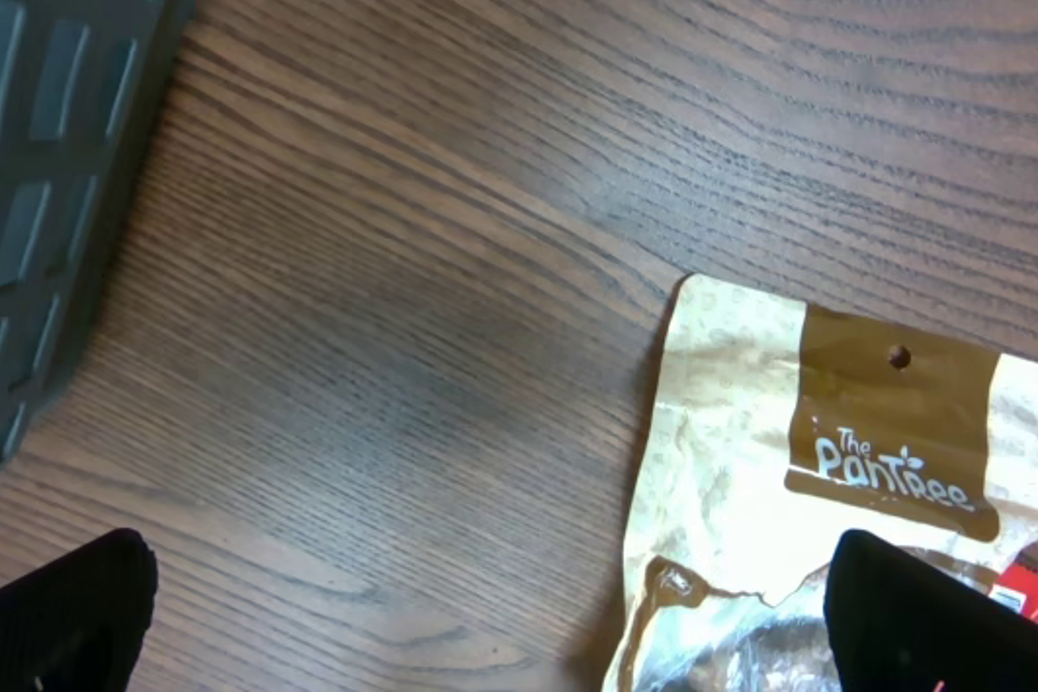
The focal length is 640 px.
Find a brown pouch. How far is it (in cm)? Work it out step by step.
Location: (843, 421)
Edge pixels: (639, 479), (1014, 557)
Size in the image = √((1014 − 639)² + (557 − 479)²) = 383 px
True size ≈ 11.9 cm
Distance = focal length × true size / size in the image = 640 × 11.9 / 383 = 19.9 cm
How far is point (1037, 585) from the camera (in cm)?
23.1
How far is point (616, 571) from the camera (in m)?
0.246
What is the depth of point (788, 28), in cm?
19.3
